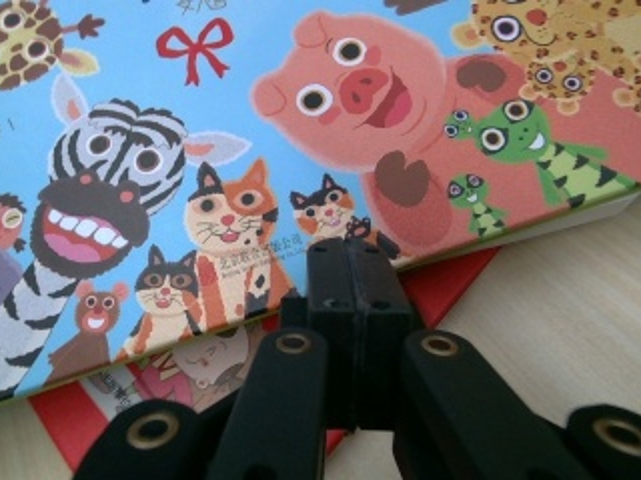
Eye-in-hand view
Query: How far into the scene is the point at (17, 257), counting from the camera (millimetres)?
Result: 97 millimetres.
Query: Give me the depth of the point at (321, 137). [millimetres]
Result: 103 millimetres.
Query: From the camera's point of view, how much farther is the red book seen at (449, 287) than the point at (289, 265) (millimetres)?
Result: 31 millimetres.
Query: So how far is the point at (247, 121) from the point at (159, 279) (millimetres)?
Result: 42 millimetres.
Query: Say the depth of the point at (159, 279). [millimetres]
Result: 95 millimetres.
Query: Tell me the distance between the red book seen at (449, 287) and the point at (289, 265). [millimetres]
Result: 54 millimetres.
